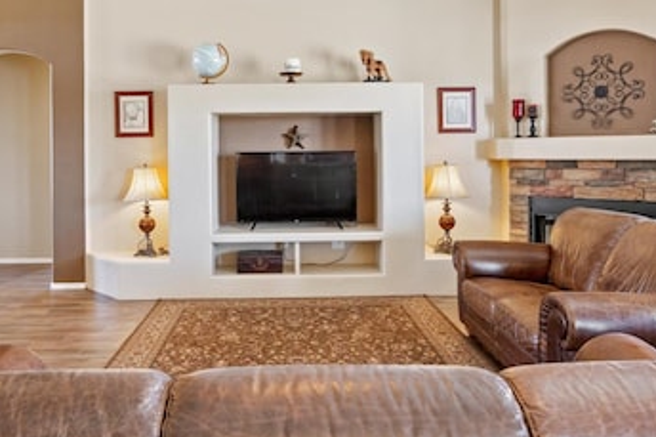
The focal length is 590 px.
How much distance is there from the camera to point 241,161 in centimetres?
519

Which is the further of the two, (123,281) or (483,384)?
(123,281)

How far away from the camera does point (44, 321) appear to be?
173 inches

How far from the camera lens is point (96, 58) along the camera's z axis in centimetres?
520

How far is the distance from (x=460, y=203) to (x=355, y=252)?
1.07 meters

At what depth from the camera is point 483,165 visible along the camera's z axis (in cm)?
548

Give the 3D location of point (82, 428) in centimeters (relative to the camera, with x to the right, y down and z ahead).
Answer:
(-34, 29, 85)

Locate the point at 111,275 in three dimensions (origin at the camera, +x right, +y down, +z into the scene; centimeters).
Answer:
(-187, 48, 507)

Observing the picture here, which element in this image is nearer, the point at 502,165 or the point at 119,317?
the point at 119,317

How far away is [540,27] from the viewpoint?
200 inches

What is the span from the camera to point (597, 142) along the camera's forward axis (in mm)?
4847

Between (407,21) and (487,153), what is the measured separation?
1415 mm

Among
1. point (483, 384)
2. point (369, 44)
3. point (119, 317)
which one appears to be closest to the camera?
point (483, 384)

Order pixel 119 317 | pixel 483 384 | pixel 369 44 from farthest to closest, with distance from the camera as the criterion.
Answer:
pixel 369 44
pixel 119 317
pixel 483 384

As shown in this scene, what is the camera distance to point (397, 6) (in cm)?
526

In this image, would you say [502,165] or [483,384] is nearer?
[483,384]

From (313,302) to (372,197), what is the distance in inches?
47.9

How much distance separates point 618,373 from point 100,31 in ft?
17.3

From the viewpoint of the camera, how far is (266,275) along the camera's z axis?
16.7 feet

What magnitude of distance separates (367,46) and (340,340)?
2.73 metres

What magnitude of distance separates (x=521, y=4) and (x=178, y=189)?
11.2 feet

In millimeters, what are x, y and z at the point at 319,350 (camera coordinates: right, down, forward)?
(-61, 802, 3788)

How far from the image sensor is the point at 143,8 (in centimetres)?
514
